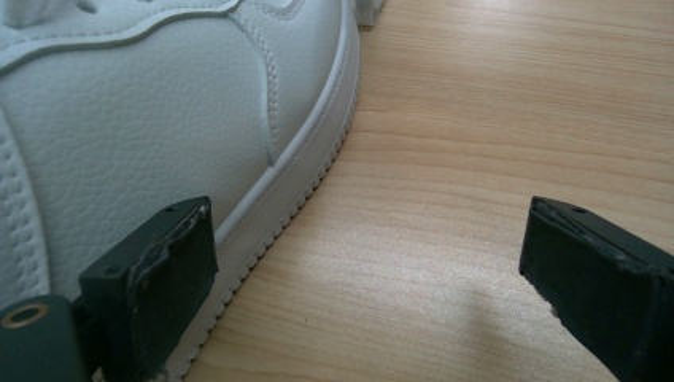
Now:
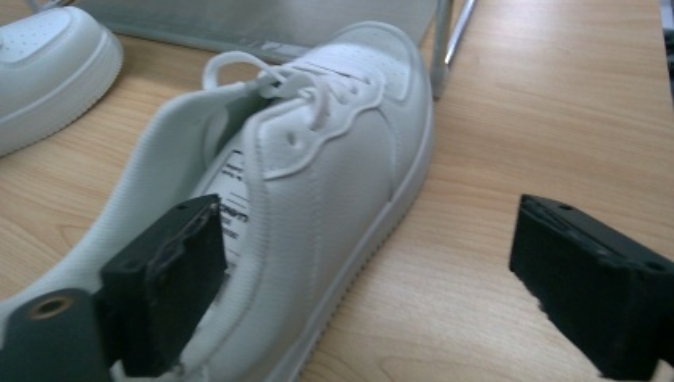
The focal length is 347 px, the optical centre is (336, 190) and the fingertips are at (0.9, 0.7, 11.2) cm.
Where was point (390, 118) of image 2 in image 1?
[256, 33]
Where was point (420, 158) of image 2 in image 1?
[326, 99]
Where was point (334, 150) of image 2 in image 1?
[89, 69]
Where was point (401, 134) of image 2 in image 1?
[279, 58]
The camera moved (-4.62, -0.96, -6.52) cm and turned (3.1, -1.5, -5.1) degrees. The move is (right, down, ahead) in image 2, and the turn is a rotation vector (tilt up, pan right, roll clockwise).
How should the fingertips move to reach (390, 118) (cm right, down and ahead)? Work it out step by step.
In image 1: (256, 33)
Lens distortion: small
With the camera's turn undone = (256, 33) rotated by (-3.1, 1.5, 5.1) degrees = (280, 50)
Parallax in x = 280 - 390 = -110 px
Pixels from centre = 280 - 336 = -56 px
Depth = (focal length * move right - pixels from centre * move ahead) / parallax = (347 * (-4.62) - (-56) * (-6.52)) / (-110) = (-1603.14 - 365.12) / (-110) = -1968.26 / (-110) = 17.9 cm
Right of the camera = (x - centre x) * depth / focal length = (390 - 336) * 17.9 / 347 = 2.8 cm
Down from the camera = (y - centre y) * depth / focal length = (118 - 190) * 17.9 / 347 = -3.7 cm
Offset = (right, down, depth) - fingertips = (2.8, -3.7, 17.9) - (0.9, 0.7, 11.2) = (1.9, -4.4, 6.7) cm
Between the fingers? no
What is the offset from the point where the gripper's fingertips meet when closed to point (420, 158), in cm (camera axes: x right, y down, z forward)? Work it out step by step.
In image 1: (326, 99)
Lens distortion: small
With the camera's turn undone = (326, 99) rotated by (-3.1, 1.5, 5.1) degrees = (342, 119)
Parallax in x = 342 - 420 = -78 px
Pixels from centre = 342 - 336 = 6 px
Depth = (focal length * move right - pixels from centre * move ahead) / parallax = (347 * (-4.62) - 6 * (-6.52)) / (-78) = (-1603.14 - (-39.12)) / (-78) = -1564.02 / (-78) = 20.1 cm
Right of the camera = (x - centre x) * depth / focal length = (420 - 336) * 20.1 / 347 = 4.9 cm
Down from the camera = (y - centre y) * depth / focal length = (158 - 190) * 20.1 / 347 = -1.9 cm
Offset = (right, down, depth) - fingertips = (4.9, -1.9, 20.1) - (0.9, 0.7, 11.2) = (4.0, -2.6, 8.9) cm
Between the fingers? no
